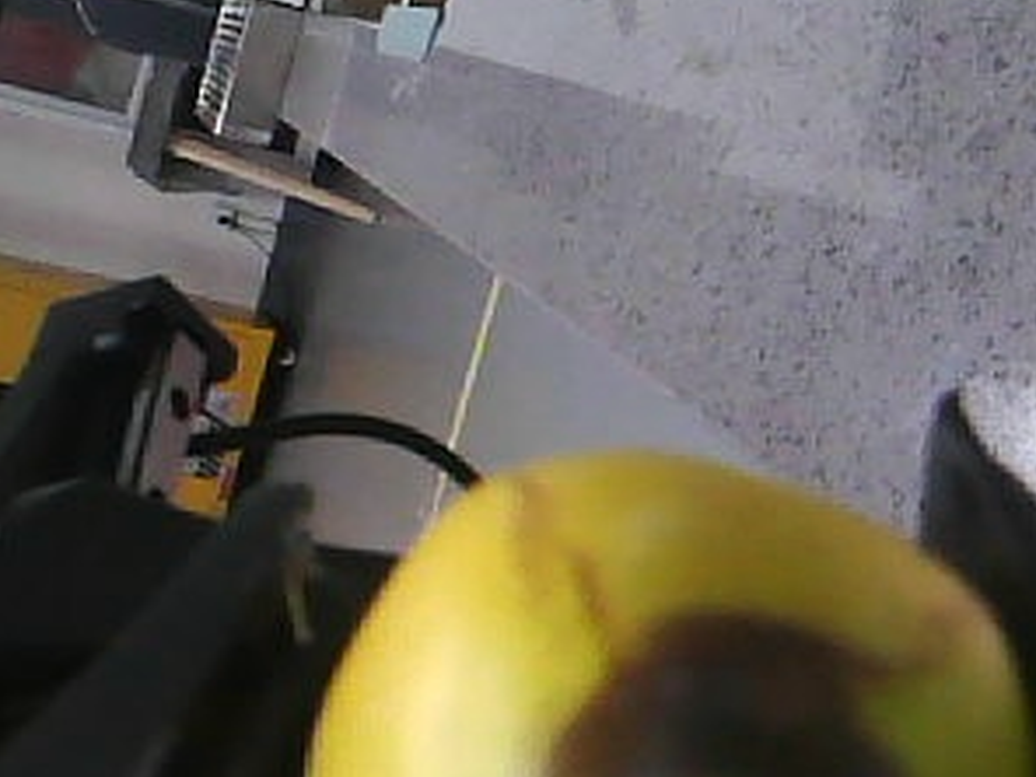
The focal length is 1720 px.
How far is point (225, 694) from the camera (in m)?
0.084
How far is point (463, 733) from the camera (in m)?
0.073
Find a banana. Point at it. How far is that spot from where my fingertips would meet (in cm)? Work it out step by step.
Where the fingertips would meet: at (642, 607), depth ≈ 11.7 cm
Banana: at (673, 743), depth ≈ 7.0 cm
Ahead = object depth - fingertip depth = 7.0 - 11.7 = -4.7 cm
Right of the fingertips ≈ 0.0 cm
Down from the fingertips ≈ -0.7 cm
Distance = √(ahead² + right² + down²) = √((-4.7)² + 0.0² + (-0.7)²) = 4.8 cm
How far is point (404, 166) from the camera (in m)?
1.058
